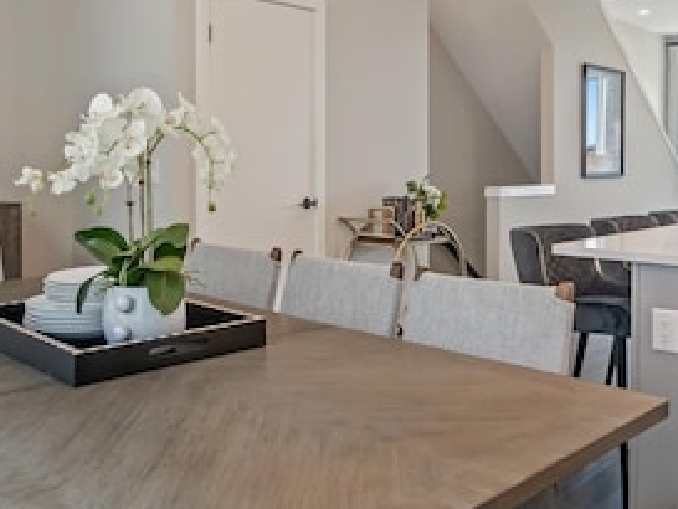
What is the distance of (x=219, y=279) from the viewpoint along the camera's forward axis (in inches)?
102

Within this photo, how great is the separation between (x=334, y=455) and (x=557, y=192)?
5404 millimetres

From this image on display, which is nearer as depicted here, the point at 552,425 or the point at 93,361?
the point at 552,425

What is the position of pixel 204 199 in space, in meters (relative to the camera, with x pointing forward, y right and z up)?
(3.94, -0.66, 0.28)

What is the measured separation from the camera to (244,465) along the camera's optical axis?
1149 mm

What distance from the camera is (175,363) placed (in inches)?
66.3

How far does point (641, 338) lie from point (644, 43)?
30.4ft

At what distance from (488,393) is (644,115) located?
6.88 metres

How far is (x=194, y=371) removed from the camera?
5.37 ft

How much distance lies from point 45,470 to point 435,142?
19.1 ft

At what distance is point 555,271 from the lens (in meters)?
3.39

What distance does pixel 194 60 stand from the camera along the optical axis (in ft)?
12.3

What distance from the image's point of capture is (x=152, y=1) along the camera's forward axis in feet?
12.2

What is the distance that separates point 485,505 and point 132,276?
3.18 ft

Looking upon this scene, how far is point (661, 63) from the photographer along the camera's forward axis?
10.9 meters

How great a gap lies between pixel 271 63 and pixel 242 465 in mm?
3225

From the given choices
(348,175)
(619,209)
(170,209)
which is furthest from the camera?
(619,209)

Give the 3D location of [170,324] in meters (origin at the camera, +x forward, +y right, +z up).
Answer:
(1.77, -0.37, -0.15)

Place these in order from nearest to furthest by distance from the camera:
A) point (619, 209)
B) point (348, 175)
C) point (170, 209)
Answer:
point (170, 209)
point (348, 175)
point (619, 209)

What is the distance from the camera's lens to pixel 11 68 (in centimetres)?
410

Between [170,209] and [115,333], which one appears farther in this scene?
[170,209]

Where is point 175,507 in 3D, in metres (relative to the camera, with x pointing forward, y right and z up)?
(1.02, -0.20, -0.31)

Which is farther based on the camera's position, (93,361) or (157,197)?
(157,197)
